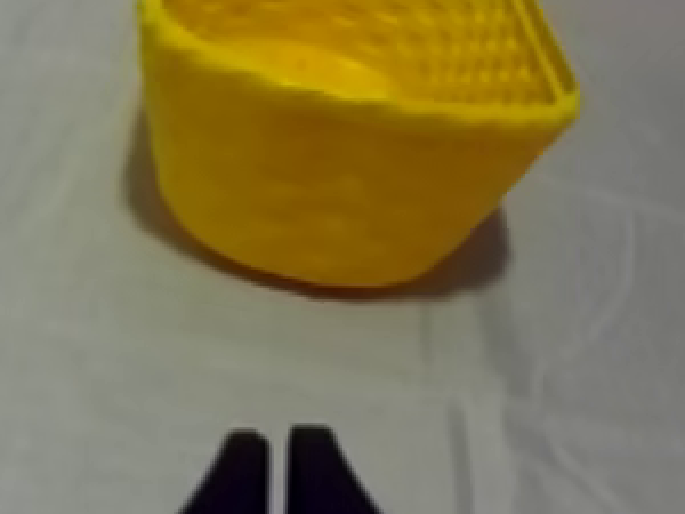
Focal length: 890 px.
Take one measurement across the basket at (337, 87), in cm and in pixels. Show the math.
Actual span ≈ 15.6 cm
Edge pixels: (141, 22), (537, 154)
Span in the image = √((537 − 141)² + (154 − 22)²) = 417 px
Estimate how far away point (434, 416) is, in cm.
34.8
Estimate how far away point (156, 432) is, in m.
0.311
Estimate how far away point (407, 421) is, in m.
0.343
